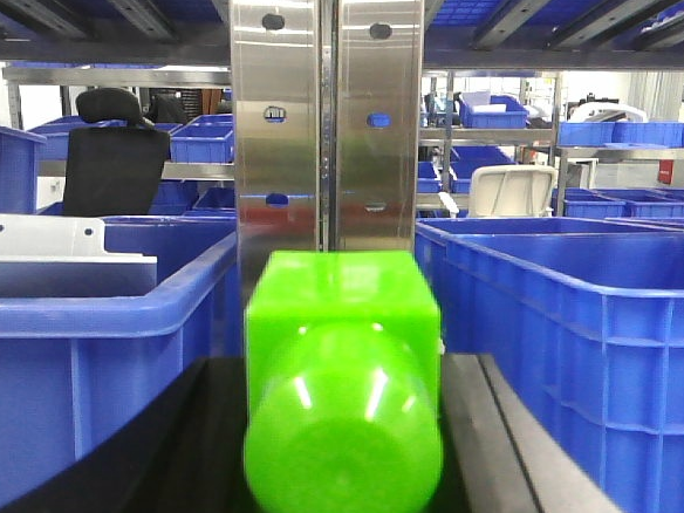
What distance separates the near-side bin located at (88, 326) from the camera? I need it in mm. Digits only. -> 261
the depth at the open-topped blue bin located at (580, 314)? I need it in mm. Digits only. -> 356
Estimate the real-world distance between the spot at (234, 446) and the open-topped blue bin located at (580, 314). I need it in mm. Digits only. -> 310
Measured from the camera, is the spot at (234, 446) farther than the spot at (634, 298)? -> Nope.
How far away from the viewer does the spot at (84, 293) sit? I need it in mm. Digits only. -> 288
